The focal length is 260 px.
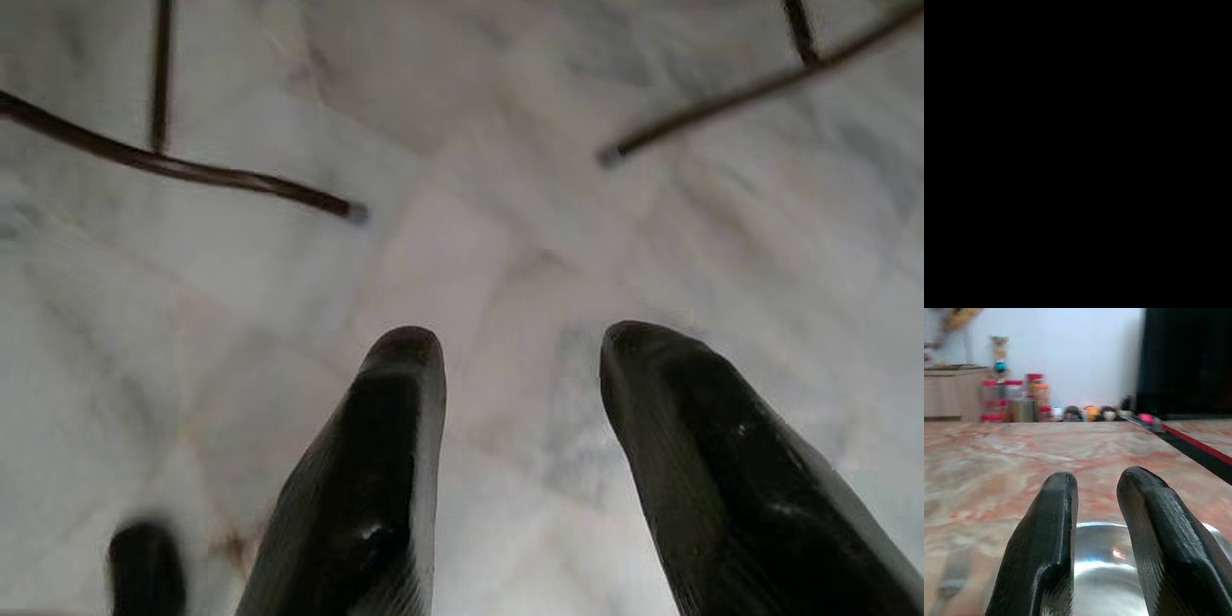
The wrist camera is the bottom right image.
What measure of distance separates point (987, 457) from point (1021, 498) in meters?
0.214

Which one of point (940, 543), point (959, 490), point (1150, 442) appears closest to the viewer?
point (940, 543)

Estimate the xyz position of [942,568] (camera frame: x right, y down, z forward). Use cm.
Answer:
(-13.2, 10.4, 25.4)

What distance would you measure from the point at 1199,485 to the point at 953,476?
44.1 centimetres

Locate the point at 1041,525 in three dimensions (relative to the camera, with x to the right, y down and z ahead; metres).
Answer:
(-0.009, 0.016, 0.064)

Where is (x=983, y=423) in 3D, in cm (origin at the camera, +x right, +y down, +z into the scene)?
(-31.8, -12.9, 88.4)

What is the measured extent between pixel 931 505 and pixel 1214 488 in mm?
454

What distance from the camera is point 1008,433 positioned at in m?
0.803

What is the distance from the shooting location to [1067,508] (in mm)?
70

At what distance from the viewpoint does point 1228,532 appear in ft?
1.073

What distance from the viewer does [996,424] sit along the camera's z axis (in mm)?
882

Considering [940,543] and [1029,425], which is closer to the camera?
[940,543]

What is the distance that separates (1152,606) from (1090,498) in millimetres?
333

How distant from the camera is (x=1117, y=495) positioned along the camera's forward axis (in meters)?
0.110

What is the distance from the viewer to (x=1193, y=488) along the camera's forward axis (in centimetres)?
45.1

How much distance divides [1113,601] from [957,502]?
0.883 feet

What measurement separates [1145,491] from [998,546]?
25.1 centimetres

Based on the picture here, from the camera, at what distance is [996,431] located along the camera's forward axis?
2.666 feet

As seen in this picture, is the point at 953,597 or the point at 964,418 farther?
the point at 964,418

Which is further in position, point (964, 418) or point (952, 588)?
point (964, 418)

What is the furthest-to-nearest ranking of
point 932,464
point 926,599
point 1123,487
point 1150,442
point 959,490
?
point 1150,442 → point 932,464 → point 959,490 → point 926,599 → point 1123,487

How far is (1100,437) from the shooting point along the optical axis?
2.574 ft

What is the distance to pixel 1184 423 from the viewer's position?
3.319ft
